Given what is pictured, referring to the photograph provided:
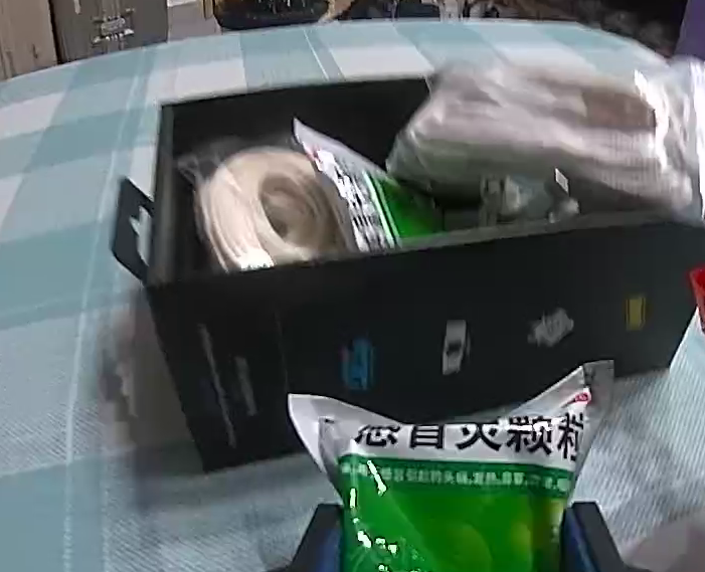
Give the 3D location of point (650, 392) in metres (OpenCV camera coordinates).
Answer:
(0.112, 0.039, 0.211)

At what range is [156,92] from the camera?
1.461 ft

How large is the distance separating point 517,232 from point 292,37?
17.94 inches

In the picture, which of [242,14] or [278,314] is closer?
[278,314]

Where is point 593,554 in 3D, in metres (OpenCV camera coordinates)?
(0.042, 0.048, 0.096)

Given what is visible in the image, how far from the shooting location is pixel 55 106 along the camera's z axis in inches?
17.43

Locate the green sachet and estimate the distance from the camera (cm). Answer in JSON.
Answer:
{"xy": [454, 538], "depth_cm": 11.5}

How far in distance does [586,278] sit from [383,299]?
64 mm

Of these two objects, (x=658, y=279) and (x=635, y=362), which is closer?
(x=658, y=279)

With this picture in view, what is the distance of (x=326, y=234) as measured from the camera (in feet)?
0.694

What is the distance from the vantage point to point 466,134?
0.200 metres

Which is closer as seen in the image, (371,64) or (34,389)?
(34,389)

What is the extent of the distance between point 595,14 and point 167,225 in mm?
1613

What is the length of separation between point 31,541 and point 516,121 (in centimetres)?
20.9

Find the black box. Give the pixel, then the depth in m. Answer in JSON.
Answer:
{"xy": [464, 337], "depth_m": 0.178}

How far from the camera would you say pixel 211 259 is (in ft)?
0.679

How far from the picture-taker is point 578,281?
6.91 inches

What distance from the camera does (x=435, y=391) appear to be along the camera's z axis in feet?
0.626

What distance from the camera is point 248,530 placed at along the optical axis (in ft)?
0.563
